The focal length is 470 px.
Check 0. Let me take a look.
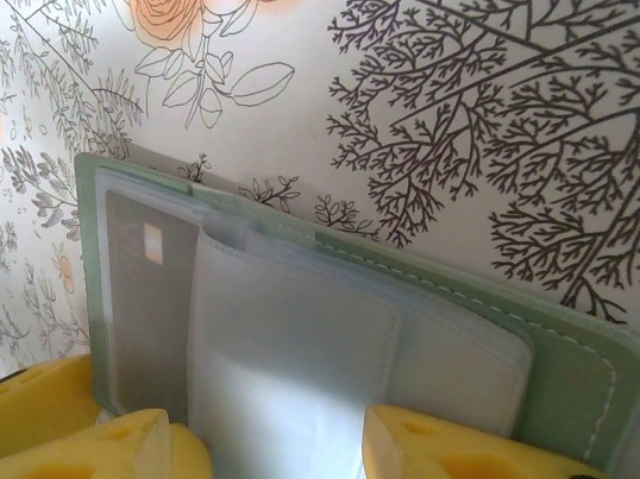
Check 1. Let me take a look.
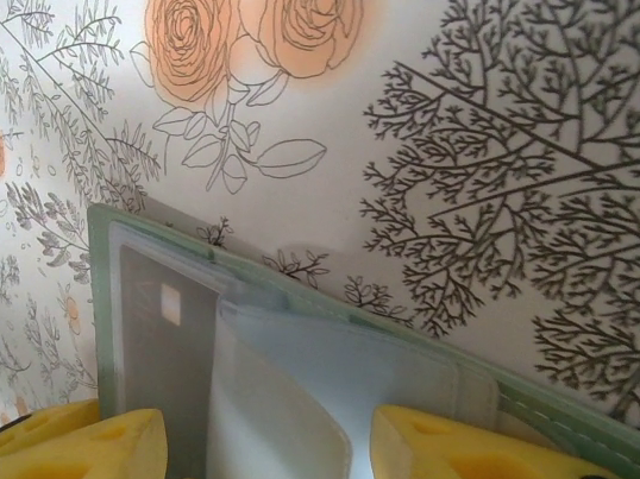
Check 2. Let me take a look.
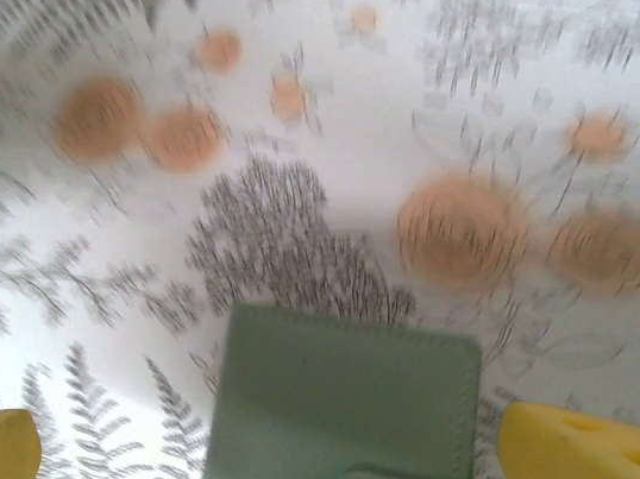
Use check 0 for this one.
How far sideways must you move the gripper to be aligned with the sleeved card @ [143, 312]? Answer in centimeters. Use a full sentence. To line the gripper up with the sleeved card @ [143, 312], it needs to move 4.1 centimeters to the left.
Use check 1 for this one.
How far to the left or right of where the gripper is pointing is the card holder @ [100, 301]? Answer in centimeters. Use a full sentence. To be in line with the card holder @ [100, 301], the fingertips should slide 5.9 centimeters to the left.
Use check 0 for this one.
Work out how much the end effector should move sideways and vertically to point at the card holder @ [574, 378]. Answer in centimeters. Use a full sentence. Lining up the fingers on the card holder @ [574, 378] means moving them 4.6 centimeters to the right and 2.4 centimeters up.
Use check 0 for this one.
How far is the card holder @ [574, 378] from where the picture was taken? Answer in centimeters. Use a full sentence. The camera sees the card holder @ [574, 378] at a depth of 7.0 centimeters.
